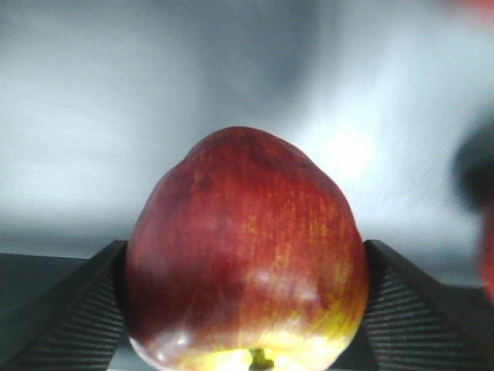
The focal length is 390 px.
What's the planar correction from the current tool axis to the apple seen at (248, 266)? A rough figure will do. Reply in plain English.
0 centimeters right and 2 centimeters up in the gripper's own frame.

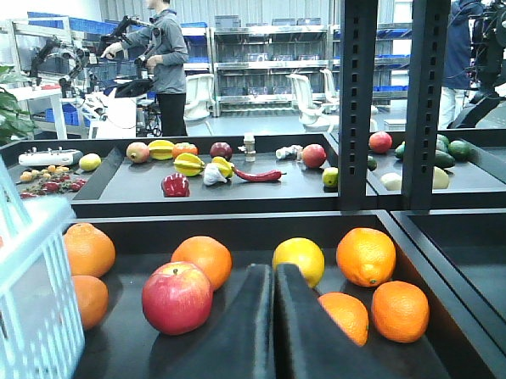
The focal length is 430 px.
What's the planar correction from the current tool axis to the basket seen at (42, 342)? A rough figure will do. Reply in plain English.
21 centimeters left and 20 centimeters down in the gripper's own frame.

